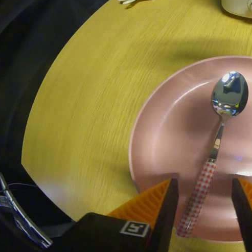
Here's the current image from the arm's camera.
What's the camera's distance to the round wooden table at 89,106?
246 mm.

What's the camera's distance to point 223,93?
136 mm.

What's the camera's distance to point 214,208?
123 mm.

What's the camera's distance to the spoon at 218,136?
133 mm.

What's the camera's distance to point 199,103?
152 mm.

